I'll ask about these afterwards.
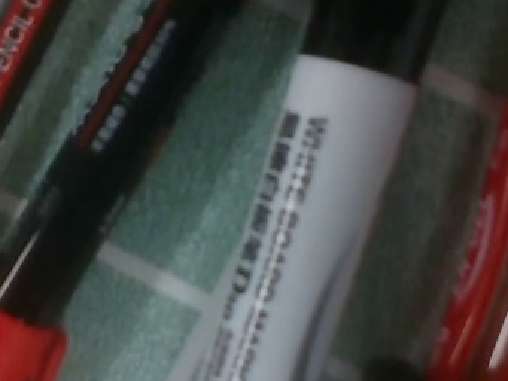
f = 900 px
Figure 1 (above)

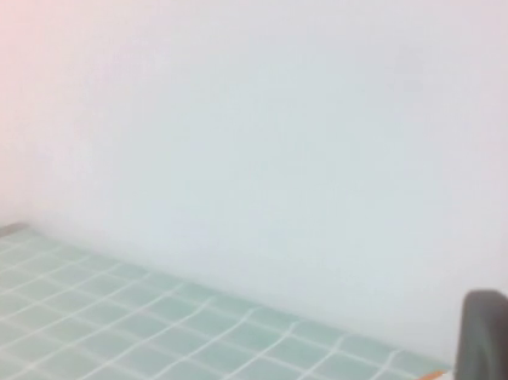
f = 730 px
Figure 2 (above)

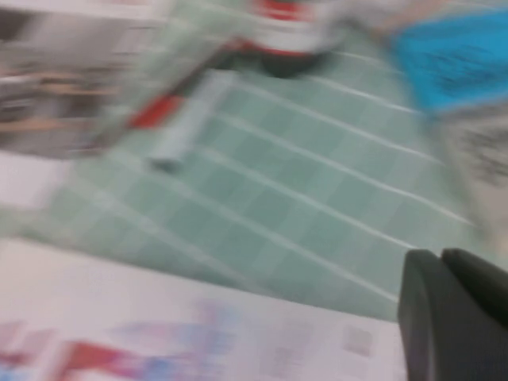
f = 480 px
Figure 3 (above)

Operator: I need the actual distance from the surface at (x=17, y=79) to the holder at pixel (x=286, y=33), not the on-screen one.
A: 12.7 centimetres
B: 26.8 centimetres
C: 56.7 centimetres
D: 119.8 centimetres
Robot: B
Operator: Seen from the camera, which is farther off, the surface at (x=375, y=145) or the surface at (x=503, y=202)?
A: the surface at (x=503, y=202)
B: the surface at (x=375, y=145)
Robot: B
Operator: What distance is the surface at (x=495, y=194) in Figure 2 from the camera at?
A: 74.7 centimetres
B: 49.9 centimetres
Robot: B
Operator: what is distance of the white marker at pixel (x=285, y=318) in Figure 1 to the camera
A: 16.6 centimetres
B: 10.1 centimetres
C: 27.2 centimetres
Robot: B
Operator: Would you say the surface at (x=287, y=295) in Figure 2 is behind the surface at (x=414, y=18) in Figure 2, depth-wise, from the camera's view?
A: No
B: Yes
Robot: B
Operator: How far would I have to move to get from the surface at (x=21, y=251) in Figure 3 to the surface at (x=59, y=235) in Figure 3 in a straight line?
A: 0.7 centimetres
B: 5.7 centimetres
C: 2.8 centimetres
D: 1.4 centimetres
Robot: C
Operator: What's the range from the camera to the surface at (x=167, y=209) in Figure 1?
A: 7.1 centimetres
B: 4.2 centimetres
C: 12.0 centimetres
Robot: C
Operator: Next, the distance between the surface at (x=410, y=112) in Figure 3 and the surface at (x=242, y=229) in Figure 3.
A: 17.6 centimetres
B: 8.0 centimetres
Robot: A
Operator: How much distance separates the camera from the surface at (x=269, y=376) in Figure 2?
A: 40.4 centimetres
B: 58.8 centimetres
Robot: B
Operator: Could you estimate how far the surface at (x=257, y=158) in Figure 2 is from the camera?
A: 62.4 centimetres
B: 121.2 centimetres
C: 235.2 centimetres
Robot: A
